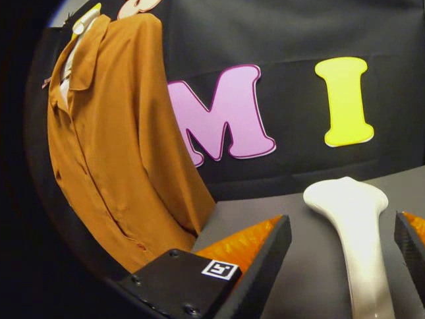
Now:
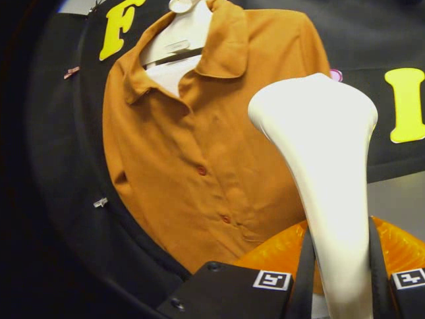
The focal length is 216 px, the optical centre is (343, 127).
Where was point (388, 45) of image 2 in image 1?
[324, 32]
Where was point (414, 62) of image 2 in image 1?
[357, 50]
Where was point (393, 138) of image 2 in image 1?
[328, 141]
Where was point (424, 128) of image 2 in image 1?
[368, 128]
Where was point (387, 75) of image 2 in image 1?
[318, 67]
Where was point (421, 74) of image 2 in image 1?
[362, 63]
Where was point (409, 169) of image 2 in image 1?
[355, 176]
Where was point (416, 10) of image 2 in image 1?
out of view
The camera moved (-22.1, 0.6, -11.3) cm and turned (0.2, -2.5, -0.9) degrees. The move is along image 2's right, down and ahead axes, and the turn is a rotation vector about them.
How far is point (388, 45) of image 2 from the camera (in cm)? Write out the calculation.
In image 1: (324, 32)
Lens distortion: too large to triangulate
Estimated depth ≈ 76.4 cm
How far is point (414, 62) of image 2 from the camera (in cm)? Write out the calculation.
In image 1: (357, 50)
Lens distortion: too large to triangulate
Estimated depth ≈ 81.3 cm
